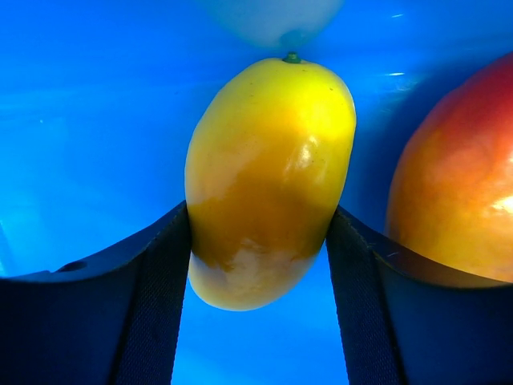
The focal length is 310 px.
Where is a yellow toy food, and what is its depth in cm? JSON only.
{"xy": [271, 144], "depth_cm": 9.7}
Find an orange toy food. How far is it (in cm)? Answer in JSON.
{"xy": [450, 212], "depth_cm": 9.1}
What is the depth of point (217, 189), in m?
0.10
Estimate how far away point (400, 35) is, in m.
0.11
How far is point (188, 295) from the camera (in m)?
0.12
